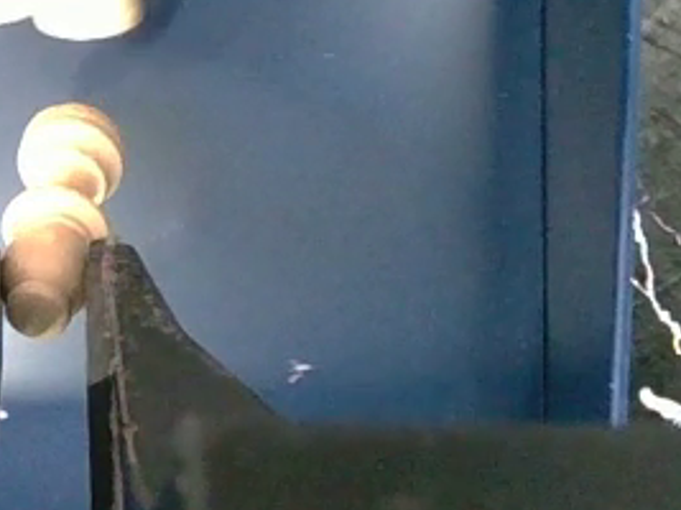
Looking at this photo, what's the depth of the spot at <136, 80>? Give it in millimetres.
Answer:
Somewhere near 187 millimetres.
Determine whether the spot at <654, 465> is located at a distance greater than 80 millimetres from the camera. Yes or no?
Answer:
no
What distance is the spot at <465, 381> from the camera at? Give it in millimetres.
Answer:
It's about 228 millimetres away.
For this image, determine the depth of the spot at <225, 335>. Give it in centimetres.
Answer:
Its depth is about 22.0 centimetres.
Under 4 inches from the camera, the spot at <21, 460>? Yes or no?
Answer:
no
